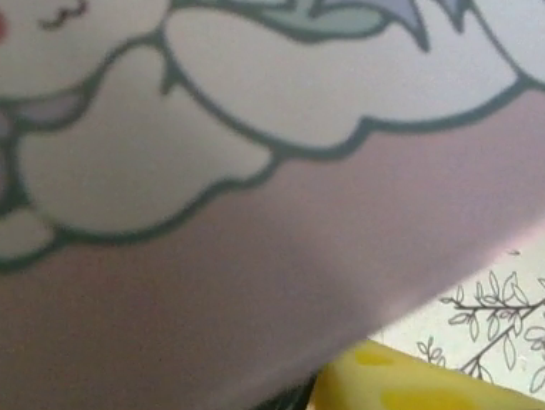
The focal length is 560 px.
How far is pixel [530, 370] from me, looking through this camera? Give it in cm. 13.6 centimetres
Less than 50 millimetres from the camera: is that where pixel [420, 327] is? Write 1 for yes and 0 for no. 0
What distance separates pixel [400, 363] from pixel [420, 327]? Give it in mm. 46 millimetres
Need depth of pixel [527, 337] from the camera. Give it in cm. 13.8 centimetres
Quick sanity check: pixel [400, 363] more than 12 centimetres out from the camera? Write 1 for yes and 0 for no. 0
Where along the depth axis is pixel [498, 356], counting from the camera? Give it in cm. 13.3 centimetres
